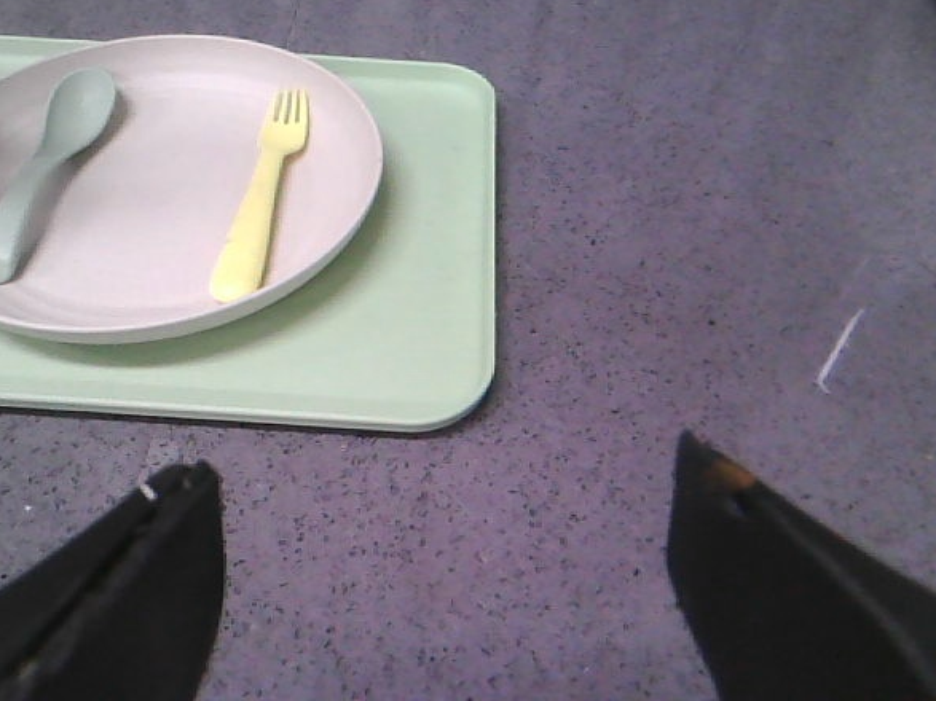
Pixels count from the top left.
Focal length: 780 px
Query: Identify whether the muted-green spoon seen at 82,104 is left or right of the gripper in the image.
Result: left
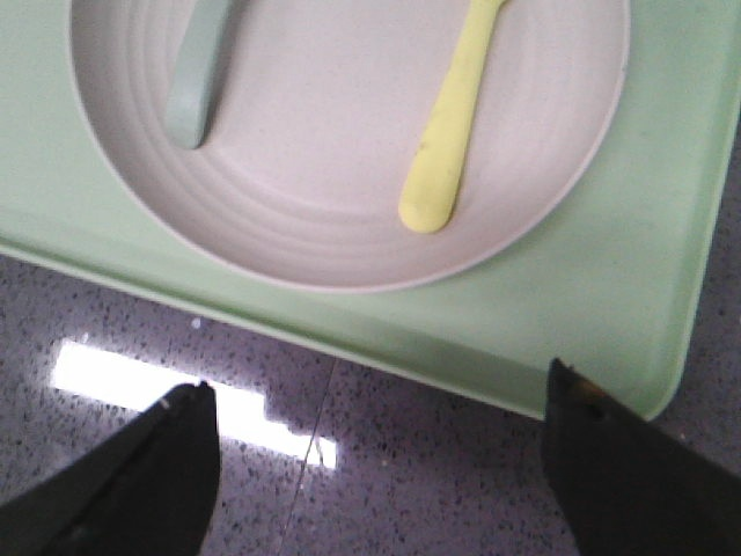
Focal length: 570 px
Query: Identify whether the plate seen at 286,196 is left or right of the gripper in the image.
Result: left
